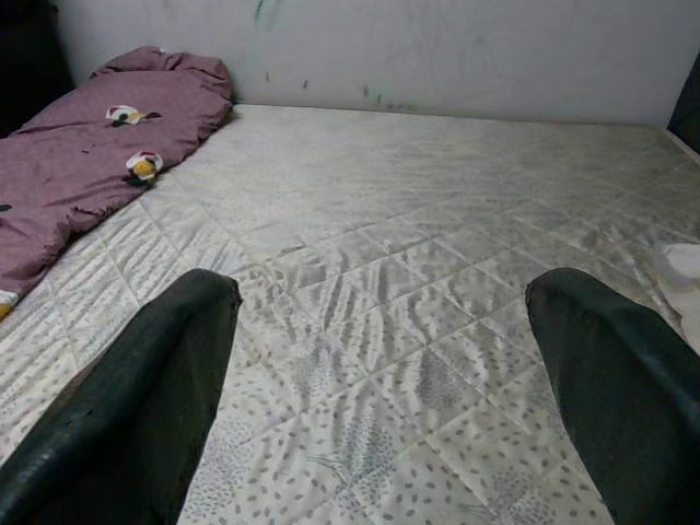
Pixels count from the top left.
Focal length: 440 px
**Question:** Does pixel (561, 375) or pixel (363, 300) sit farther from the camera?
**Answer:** It's pixel (363, 300).

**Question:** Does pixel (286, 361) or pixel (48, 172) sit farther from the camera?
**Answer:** It's pixel (48, 172).

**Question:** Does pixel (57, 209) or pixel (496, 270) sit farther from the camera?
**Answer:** It's pixel (57, 209).

